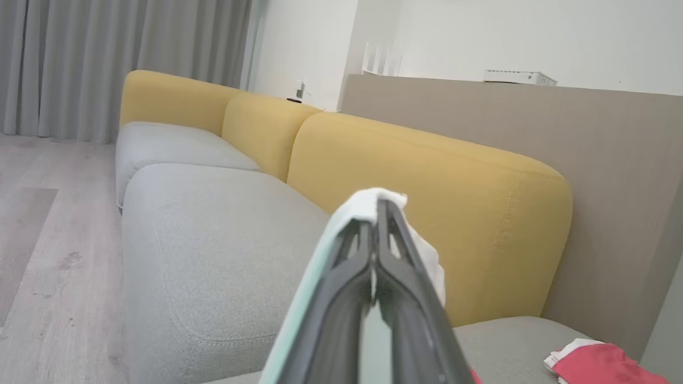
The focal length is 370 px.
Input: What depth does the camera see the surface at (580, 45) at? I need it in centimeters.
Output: Close to 116.3 cm.
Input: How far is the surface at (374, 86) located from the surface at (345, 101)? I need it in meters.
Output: About 0.248 m.
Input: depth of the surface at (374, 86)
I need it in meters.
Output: Looks like 1.710 m.
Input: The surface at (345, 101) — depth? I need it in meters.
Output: Somewhere near 1.919 m.
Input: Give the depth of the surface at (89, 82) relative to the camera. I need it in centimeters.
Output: The camera is 304.8 cm from the surface at (89, 82).
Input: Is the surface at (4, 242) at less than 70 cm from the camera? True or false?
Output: false
